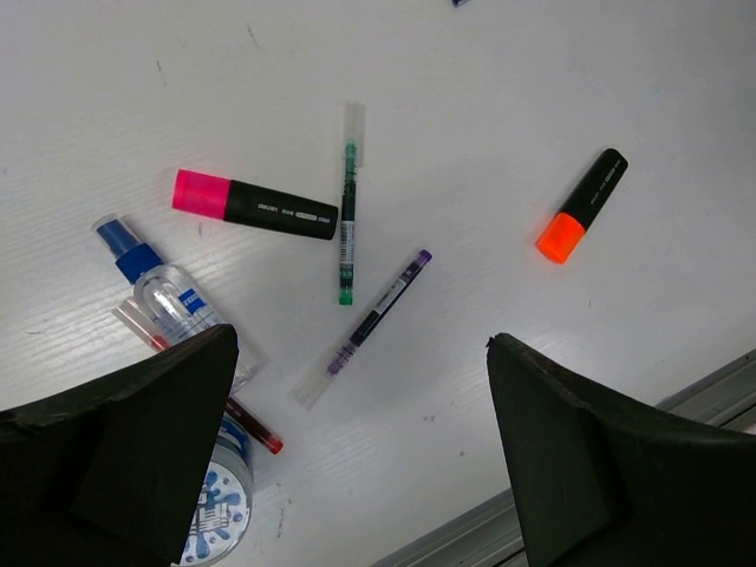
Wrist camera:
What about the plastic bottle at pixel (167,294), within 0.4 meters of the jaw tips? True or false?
True
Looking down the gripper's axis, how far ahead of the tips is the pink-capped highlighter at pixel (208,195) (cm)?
14.5 centimeters
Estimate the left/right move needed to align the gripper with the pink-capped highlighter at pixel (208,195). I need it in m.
Left 0.101 meters
